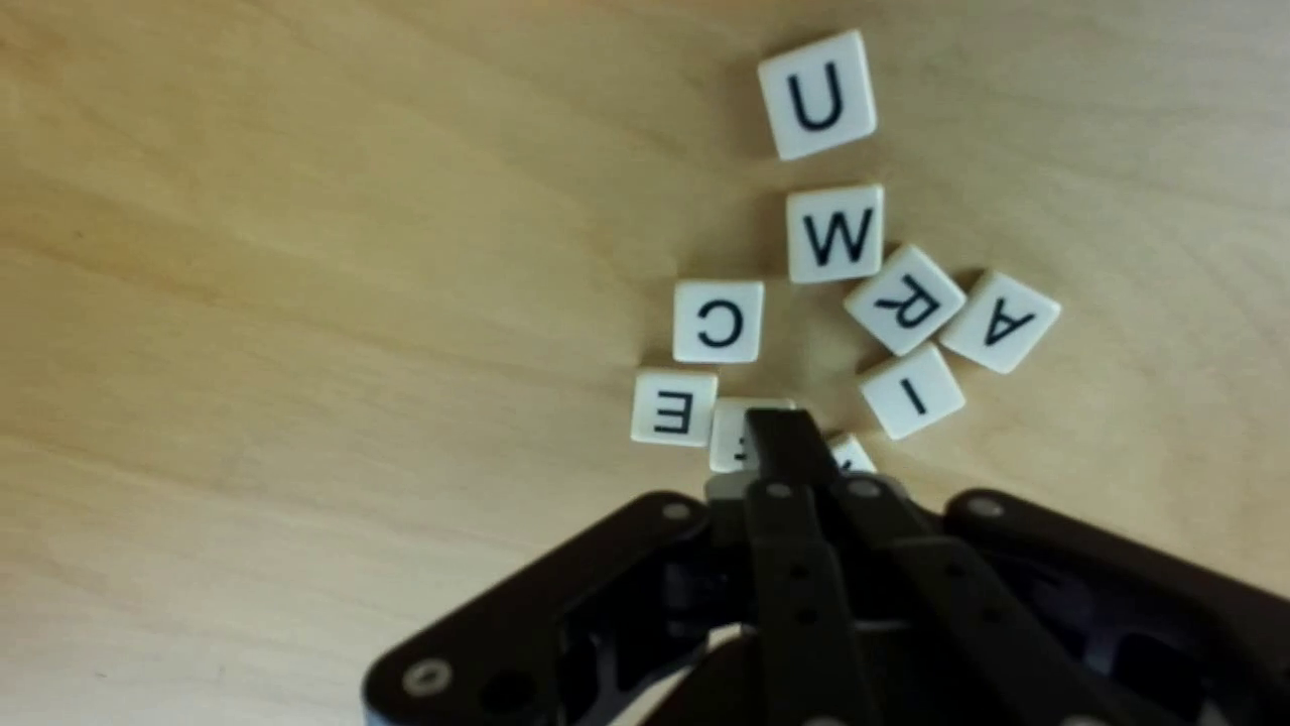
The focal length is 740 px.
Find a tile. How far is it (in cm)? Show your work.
Location: (817, 92)
Edges: (767, 110), (870, 81)
Size in pixels = sqrt((870 - 767)^2 + (110 - 81)^2) = 107 px
True size: about 1.9 cm
Depth = focal length * true size / size in pixels = 740 * 1.9 / 107 = 13.1 cm
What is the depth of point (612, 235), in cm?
15.3
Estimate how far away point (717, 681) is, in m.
0.087
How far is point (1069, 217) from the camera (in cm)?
15.0
